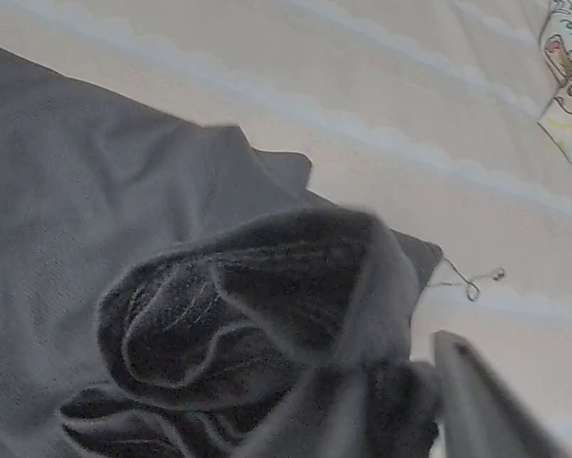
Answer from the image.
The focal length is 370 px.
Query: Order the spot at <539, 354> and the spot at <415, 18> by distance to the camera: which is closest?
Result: The spot at <539, 354>.
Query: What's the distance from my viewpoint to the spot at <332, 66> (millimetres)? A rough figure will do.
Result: Roughly 205 mm.
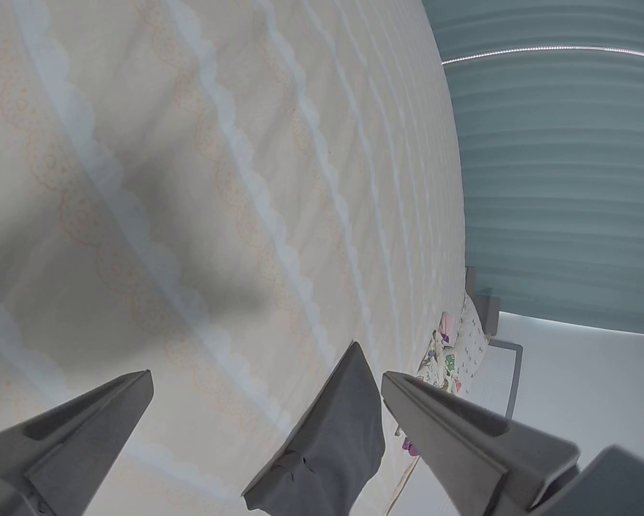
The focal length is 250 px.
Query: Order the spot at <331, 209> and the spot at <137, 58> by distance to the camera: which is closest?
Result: The spot at <137, 58>.
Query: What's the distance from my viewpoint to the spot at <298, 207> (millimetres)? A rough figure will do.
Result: Roughly 182 mm.
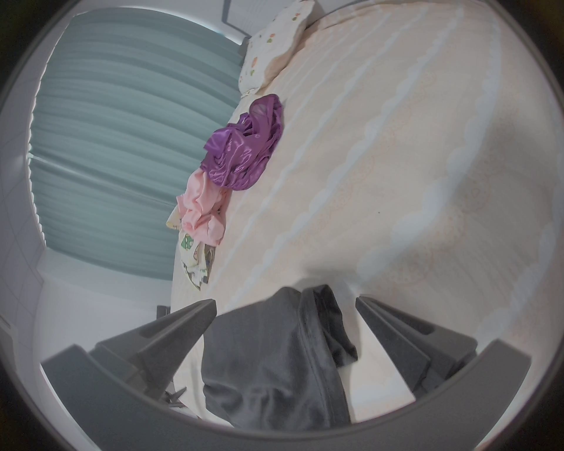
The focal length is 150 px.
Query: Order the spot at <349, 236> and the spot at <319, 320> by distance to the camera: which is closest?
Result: The spot at <319, 320>.
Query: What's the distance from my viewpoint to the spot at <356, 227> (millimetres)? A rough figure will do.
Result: Roughly 107 mm.
